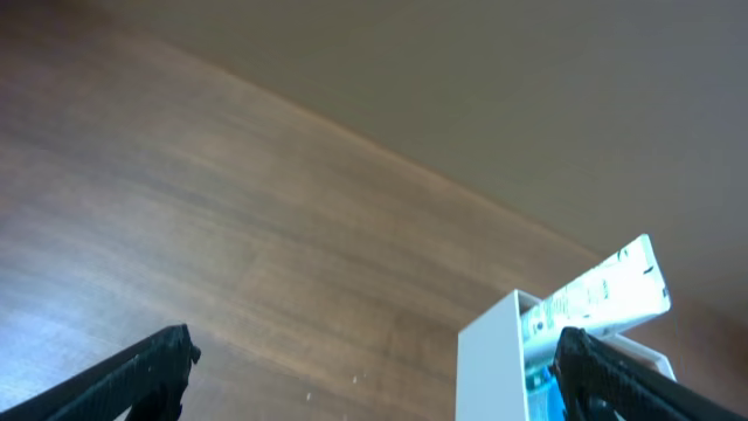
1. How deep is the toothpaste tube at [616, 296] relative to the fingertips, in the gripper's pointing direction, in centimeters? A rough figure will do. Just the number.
16
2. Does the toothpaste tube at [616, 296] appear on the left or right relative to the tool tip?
right
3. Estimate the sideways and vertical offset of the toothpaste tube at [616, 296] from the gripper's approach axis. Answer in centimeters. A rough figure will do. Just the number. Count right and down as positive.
18, 11
